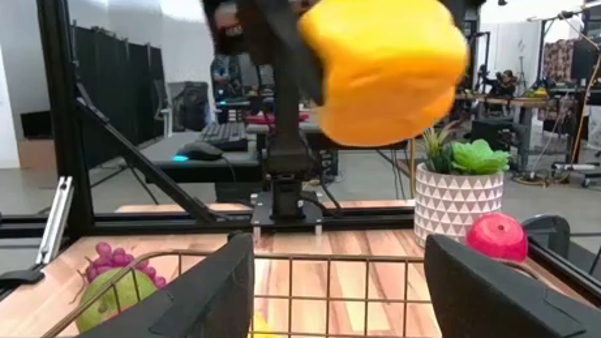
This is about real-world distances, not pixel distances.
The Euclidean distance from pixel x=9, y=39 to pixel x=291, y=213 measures 504.6 cm.
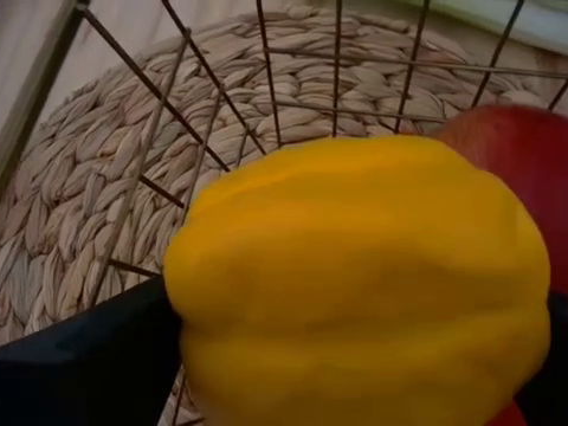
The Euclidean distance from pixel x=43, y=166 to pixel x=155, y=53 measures 9.7 cm.
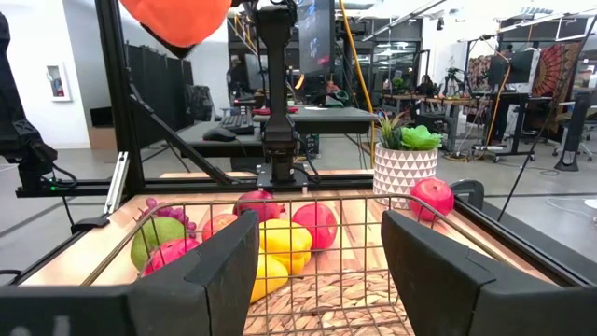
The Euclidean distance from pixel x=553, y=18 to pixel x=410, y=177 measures 592.1 cm.
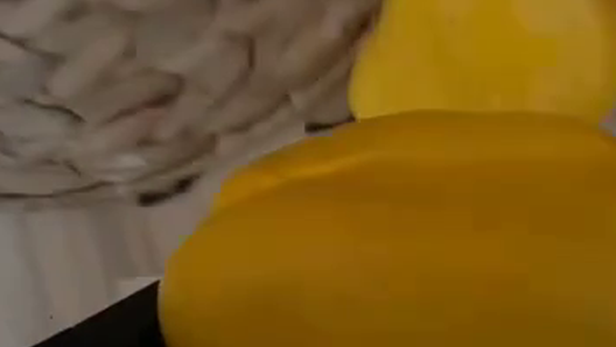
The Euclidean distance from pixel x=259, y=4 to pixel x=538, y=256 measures 15.4 cm.
